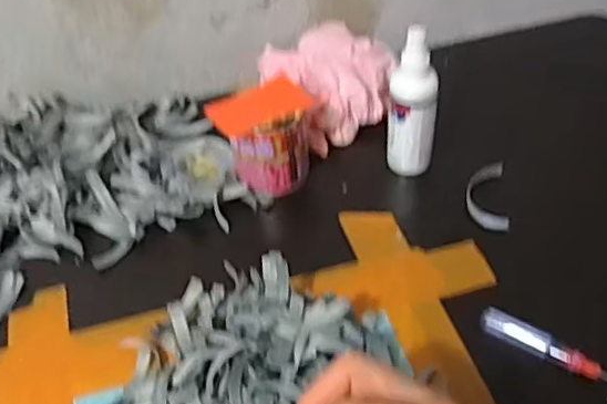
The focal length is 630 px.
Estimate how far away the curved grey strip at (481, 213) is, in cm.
53.6
